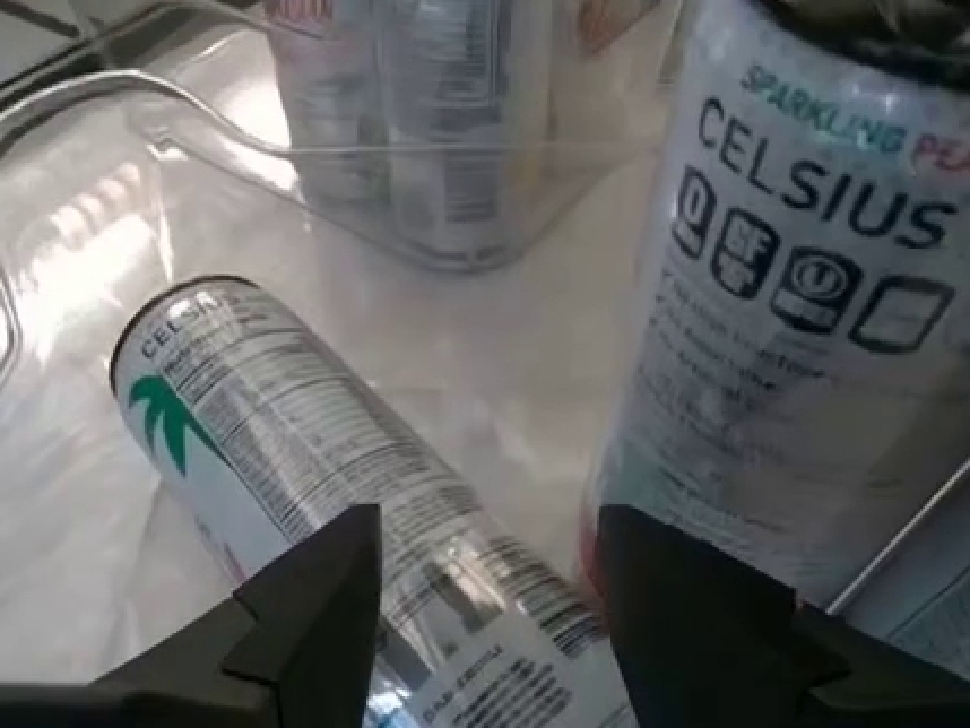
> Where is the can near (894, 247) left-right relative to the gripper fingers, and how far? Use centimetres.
It's 3.5 centimetres to the right.
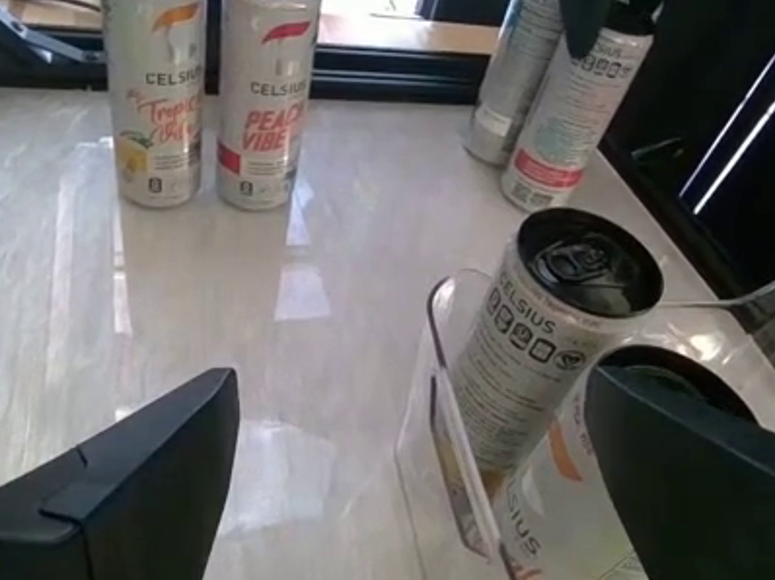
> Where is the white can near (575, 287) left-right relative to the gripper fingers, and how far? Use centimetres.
It's 6.4 centimetres to the right.
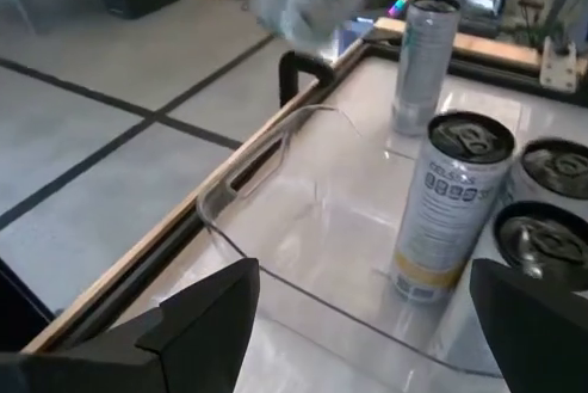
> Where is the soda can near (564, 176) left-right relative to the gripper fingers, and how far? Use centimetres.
It's 11.8 centimetres to the right.
